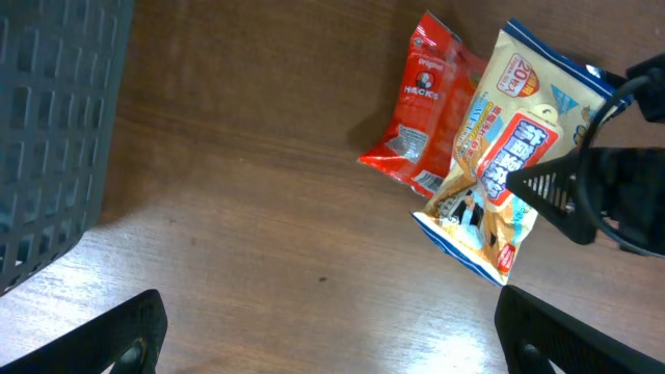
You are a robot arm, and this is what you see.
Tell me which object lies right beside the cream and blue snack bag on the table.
A red packet lies right beside it, on its left.
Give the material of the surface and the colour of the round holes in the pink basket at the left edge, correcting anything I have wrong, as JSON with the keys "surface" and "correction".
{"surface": "brown, wood-like", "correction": "The basket is grey rather than pink, and its holes are roughly rectangular, not round."}
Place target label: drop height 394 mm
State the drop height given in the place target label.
The drop height given is 394 mm.
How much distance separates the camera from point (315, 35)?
Point (315, 35) sits about 353 mm away.
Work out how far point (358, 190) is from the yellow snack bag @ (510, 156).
It comes to 155 mm.
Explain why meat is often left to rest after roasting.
Resting lets the juices settle back through the meat, so fewer run out when it is cut.
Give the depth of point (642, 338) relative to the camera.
Its depth is about 418 mm.
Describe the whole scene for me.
Two snack packets, one red and one cream with blue edges, lie on a brown wood-like surface. Part of a grey basket with holes shows at the left, and black gripper parts with a cable come in from the right. Two more dark shapes poke in at the bottom edge.
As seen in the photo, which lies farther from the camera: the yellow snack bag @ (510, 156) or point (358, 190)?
My answer is point (358, 190).
